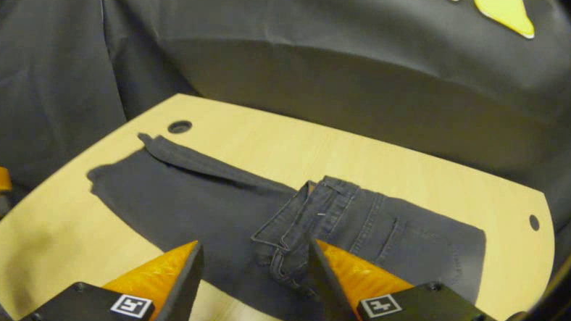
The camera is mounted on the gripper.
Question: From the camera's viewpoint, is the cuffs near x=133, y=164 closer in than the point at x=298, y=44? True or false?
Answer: True

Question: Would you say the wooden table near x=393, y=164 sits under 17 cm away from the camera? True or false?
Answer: False

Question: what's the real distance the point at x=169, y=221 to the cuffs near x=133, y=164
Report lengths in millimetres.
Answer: 151 mm

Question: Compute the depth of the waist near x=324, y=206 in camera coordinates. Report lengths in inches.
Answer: 11.4 in

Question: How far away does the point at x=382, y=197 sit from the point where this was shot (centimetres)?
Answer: 30.7 cm

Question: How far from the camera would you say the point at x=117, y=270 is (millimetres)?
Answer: 191 mm

